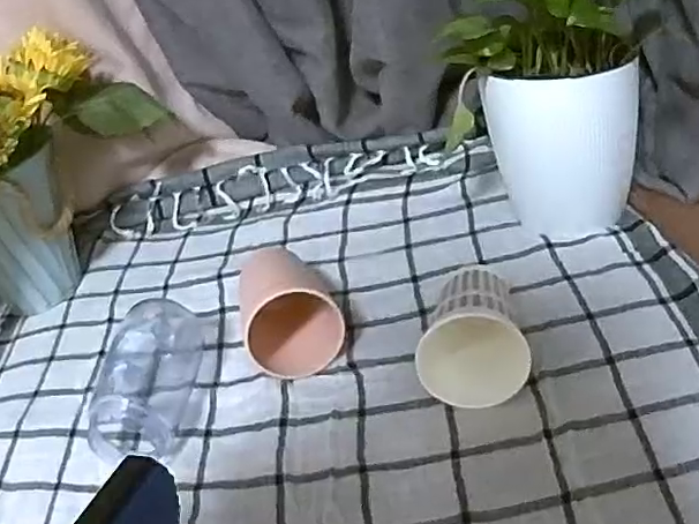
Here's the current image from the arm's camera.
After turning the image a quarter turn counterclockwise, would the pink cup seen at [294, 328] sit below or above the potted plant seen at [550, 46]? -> below
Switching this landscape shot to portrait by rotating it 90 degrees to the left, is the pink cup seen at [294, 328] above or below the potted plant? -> below
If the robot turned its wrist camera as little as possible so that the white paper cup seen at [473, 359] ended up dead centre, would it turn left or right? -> right
